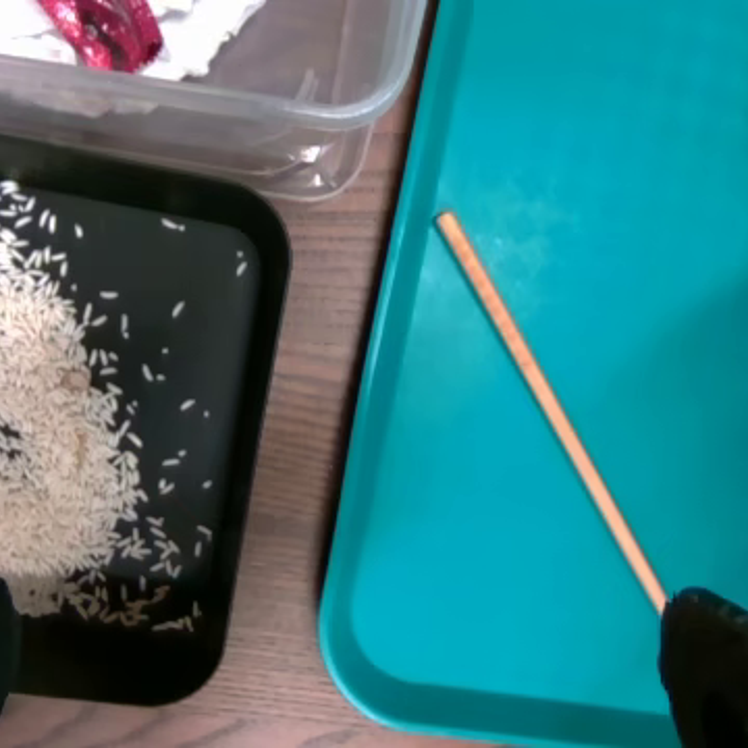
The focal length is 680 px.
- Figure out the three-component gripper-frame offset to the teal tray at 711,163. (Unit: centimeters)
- 15.9 cm to the right; 2.8 cm up; 23.0 cm forward
